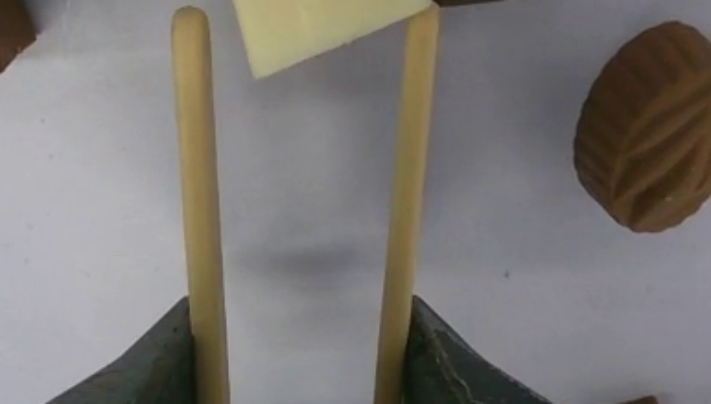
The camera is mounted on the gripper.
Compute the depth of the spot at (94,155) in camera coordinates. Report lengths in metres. 0.146
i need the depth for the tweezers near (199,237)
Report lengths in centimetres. 11.9
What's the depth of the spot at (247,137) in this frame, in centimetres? 14.6
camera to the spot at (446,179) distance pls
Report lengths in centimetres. 15.4
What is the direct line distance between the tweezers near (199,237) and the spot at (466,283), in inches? 2.7
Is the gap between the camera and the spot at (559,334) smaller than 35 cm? Yes.
